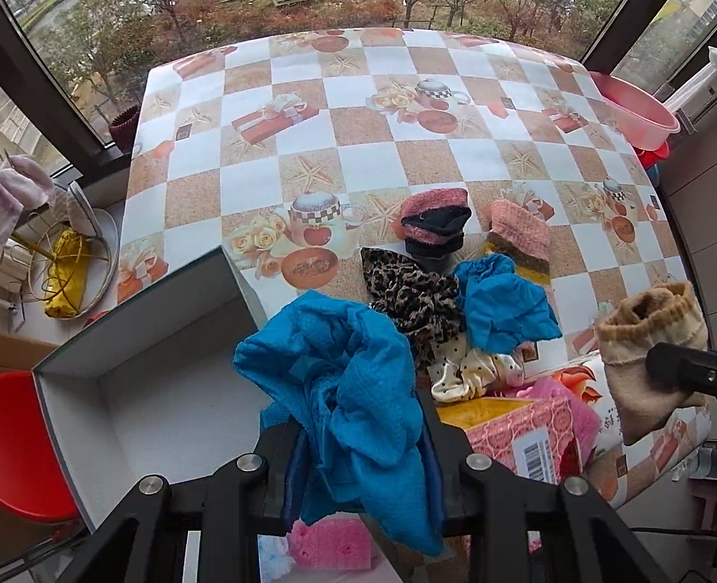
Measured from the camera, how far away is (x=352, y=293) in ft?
1.00

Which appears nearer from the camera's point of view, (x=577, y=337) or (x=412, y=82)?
(x=577, y=337)

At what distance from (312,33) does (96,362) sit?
51.0cm

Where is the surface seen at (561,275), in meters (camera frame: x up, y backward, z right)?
(0.021, -0.326, 0.227)

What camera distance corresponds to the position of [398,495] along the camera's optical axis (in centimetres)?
7.0

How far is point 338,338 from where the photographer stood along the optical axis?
0.09 m

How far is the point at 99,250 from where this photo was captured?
0.85 meters

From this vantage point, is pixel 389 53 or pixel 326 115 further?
pixel 389 53

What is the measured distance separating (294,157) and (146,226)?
18.0cm

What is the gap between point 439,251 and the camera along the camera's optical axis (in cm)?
28.4

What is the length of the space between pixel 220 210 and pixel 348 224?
134 mm

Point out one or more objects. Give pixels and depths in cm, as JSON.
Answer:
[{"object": "crumpled blue cloth", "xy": [338, 380], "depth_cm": 9.0}, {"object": "checked tablecloth", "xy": [426, 162], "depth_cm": 35.2}, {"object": "leopard scrunchie", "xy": [415, 292], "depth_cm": 24.8}, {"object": "open grey box", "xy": [153, 390], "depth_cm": 26.4}]

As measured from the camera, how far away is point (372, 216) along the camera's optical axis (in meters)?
0.33

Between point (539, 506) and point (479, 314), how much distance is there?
182mm

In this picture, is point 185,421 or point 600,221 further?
point 600,221

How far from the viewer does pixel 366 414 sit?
0.260 ft

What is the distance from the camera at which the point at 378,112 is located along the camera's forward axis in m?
0.37

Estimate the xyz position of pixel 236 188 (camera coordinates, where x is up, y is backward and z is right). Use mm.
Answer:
(111, -327, -129)
